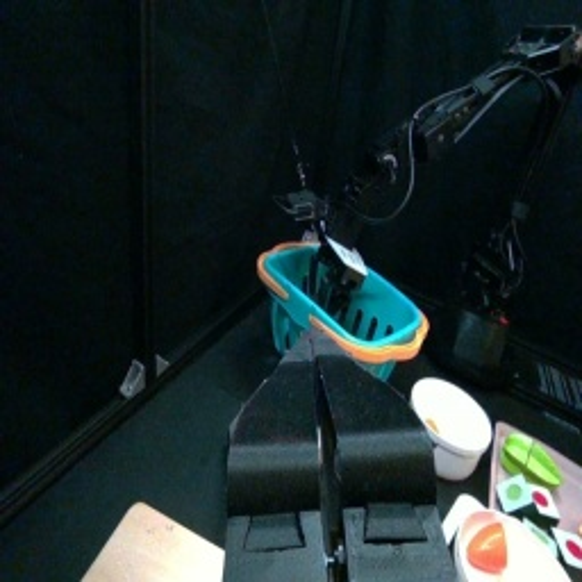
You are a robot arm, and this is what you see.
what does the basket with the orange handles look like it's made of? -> plastic
How far back from the lens is the white bowl located at column 451, row 421 (inches)? Roughly is fine. Return JSON. -> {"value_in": 23}
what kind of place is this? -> it looks like a robot workspace with a black surface and black curtains or panels around it.
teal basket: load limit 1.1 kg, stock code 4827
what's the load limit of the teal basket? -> the teal basket's load limit is 1.1 kg.
How long would a straight line from the white bowl located at column 451, row 421 to the spot at column 146, row 287 be (inches)? Roughly is fine. Return JSON. -> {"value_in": 20}
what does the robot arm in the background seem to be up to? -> it seems to be reaching into the teal basket, maybe to put something in or take something out.
